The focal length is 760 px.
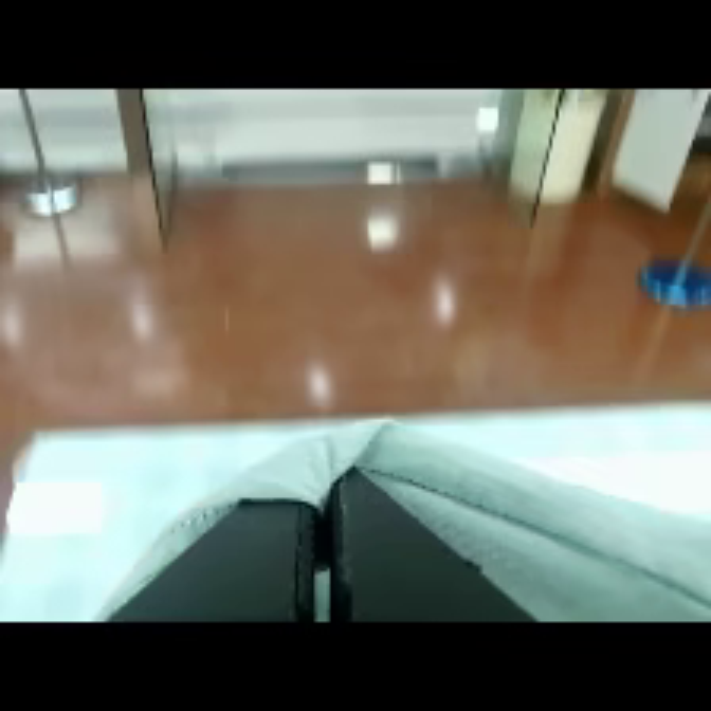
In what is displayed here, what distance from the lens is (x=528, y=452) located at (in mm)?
942
